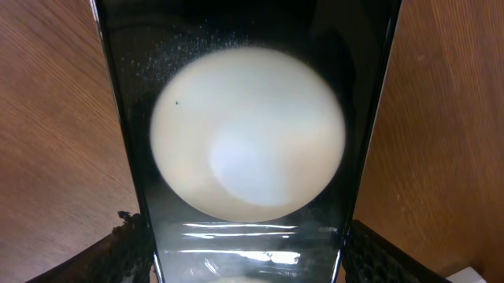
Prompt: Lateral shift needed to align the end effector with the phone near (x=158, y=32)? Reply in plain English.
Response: Centering the tool tip on the phone near (x=158, y=32) calls for a sideways translation of 2.2 cm to the left.

